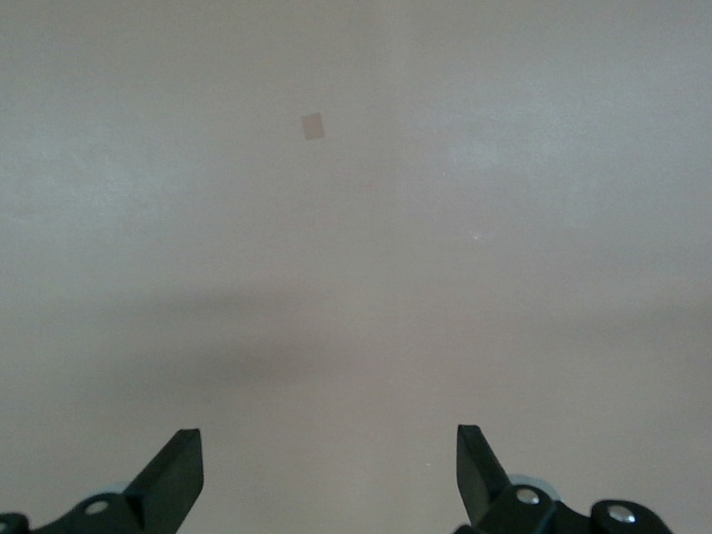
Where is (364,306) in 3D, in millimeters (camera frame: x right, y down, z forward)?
(6, 45, 561)

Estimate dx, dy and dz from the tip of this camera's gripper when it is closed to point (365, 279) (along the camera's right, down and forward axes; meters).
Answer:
(0.018, -0.052, 0.392)

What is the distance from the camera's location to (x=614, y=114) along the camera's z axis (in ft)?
1.71

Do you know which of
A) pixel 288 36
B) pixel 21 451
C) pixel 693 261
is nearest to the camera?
pixel 288 36

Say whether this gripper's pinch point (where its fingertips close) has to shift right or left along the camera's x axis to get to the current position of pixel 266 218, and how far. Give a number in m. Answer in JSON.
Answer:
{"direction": "left", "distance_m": 0.107}

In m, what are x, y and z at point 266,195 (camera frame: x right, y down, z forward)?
(-0.117, -0.096, 0.542)

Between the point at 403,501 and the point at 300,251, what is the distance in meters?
0.37

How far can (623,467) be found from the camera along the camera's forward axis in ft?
1.92

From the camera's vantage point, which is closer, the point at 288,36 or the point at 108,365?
the point at 288,36

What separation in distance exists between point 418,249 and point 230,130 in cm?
27.7

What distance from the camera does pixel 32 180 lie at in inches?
21.20

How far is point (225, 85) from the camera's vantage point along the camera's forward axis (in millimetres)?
521

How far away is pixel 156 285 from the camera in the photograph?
22.00 inches

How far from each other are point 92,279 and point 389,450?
454 mm

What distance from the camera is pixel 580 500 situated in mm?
592

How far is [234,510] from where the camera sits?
0.60 metres

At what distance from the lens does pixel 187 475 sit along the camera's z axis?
5.42 inches

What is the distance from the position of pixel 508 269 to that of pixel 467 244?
0.207ft

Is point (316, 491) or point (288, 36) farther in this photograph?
point (316, 491)

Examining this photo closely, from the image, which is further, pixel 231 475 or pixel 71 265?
pixel 231 475

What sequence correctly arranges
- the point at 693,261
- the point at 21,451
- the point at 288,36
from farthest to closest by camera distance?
the point at 21,451 → the point at 693,261 → the point at 288,36

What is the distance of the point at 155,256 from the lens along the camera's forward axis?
55.3 cm

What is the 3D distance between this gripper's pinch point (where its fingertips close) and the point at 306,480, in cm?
49.0

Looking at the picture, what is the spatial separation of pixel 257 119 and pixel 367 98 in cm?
13.7

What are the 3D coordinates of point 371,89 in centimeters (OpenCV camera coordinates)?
(1.4, -22.1, 52.1)

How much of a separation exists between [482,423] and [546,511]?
0.52 metres

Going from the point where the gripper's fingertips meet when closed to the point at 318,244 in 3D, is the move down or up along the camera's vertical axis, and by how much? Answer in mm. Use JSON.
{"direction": "up", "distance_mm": 97}
